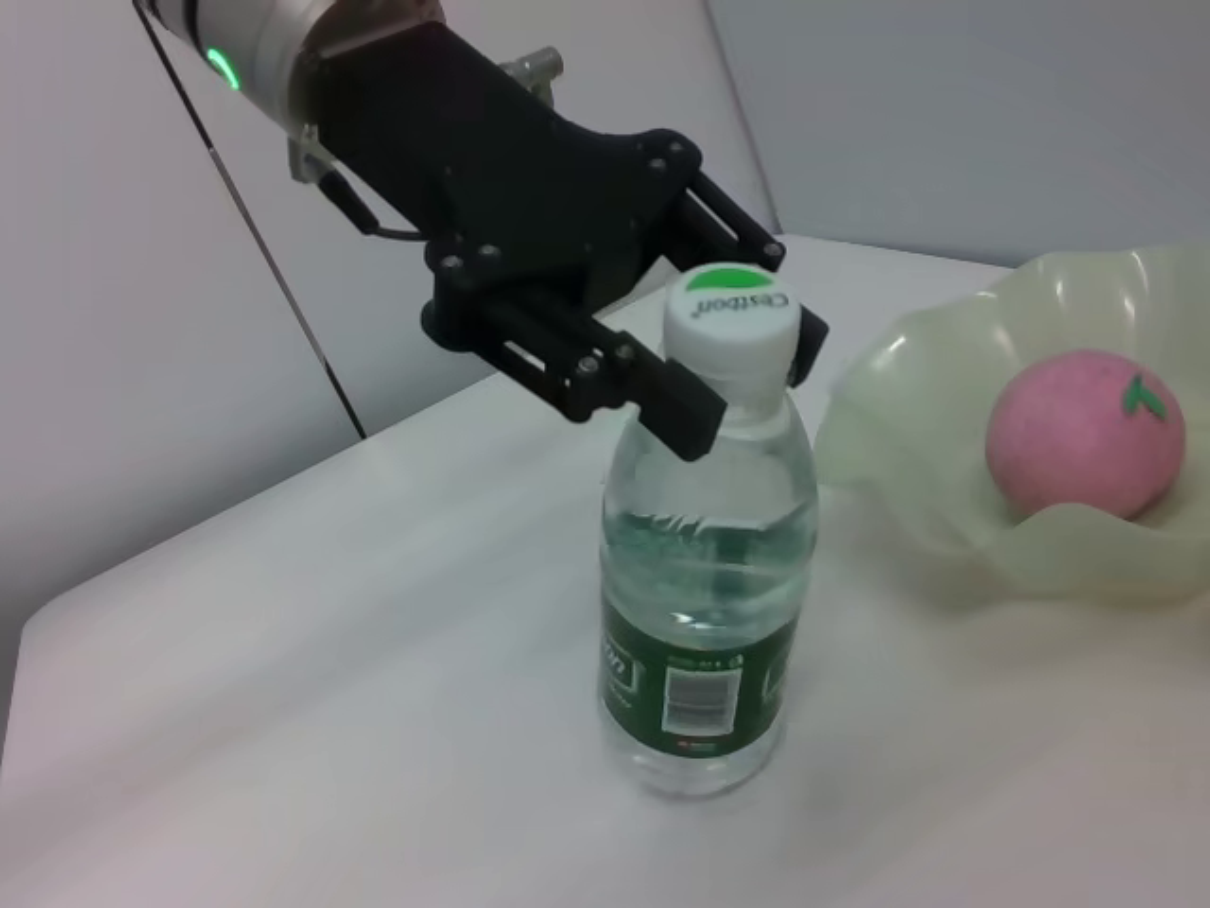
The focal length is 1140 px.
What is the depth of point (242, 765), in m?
0.49
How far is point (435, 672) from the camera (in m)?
0.50
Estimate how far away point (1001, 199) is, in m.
0.64
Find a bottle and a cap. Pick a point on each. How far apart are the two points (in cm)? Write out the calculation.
Bottle: pixel (708, 540), depth ≈ 31.1 cm
Cap: pixel (732, 316), depth ≈ 28.4 cm
Difference in the image plane ≈ 5.8 cm
Depth difference = 31.1 − 28.4 = 2.7 cm
Total distance = √(difference in the image plane² + depth difference²) = √(5.8² + 2.7²) = 6.4 cm
